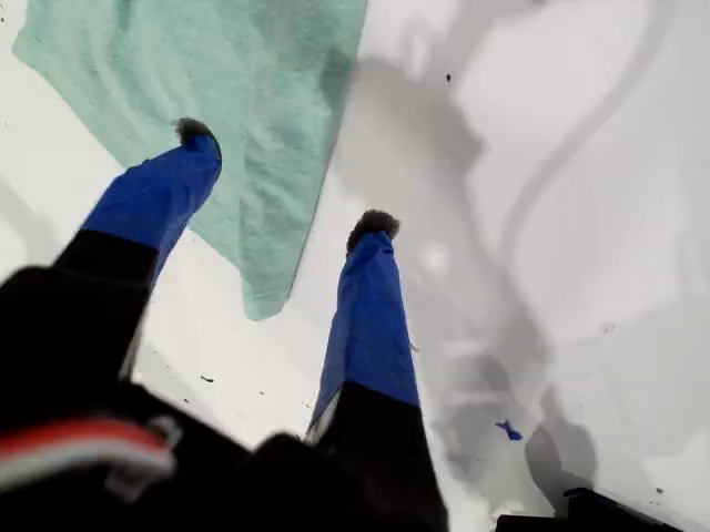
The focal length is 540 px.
(1) Which is the closer of the two, the spot at (560, 314) or the spot at (661, 185)?
Solution: spot at (661, 185)
(2) Which is the closer of the two, the spot at (489, 425) or the spot at (616, 249)?
Solution: spot at (616, 249)
(3) Which is the closer of the two, the tshirt seen at (221, 78) or the spot at (543, 224)?
Solution: spot at (543, 224)
(4) Checking: how far is the spot at (391, 114) from my camera right now? Give it in centimetres.
Solution: 25.4
(5) How far would I have to move to get from the spot at (560, 314) to the tshirt seen at (221, 78) in a straight line? Give it in centimetres.
Solution: 20.8
(6) Find the distance between the spot at (236, 33) and the camera. Give it in centimetres.
Solution: 26.9
(7) Distance of the spot at (236, 33) relative to the spot at (489, 425)? Give it in centimetres.
Solution: 24.5
